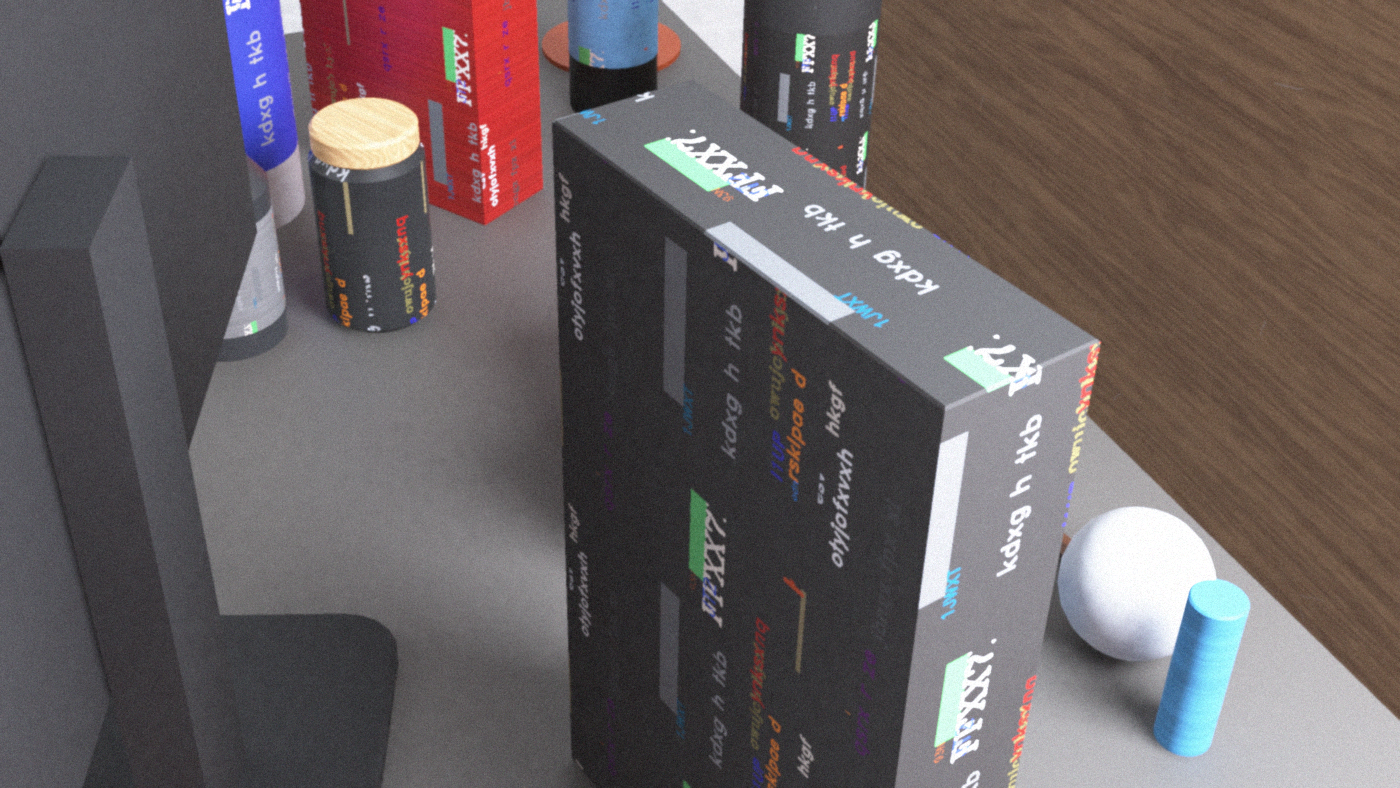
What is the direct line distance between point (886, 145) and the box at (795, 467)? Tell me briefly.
Looks like 105.5 cm.
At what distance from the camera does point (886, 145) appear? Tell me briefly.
I'd say 150.6 cm.
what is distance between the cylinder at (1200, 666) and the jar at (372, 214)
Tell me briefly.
roughly 47.5 cm
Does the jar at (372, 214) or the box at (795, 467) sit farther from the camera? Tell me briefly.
The jar is further.
